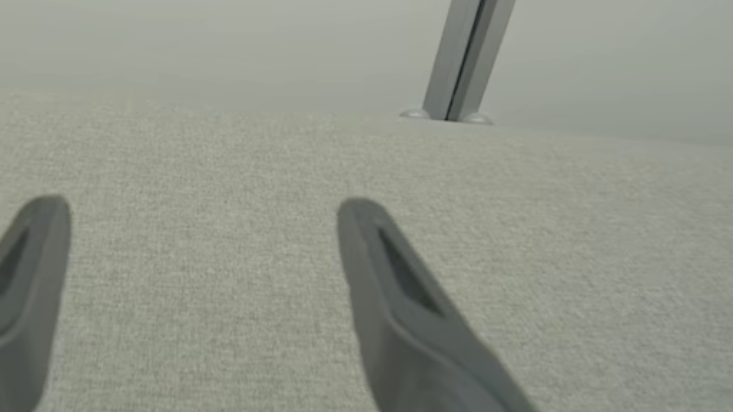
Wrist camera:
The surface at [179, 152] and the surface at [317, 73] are 388 mm apart.
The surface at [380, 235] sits 96 mm from the camera.
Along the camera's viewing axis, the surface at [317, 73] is 735 mm out.
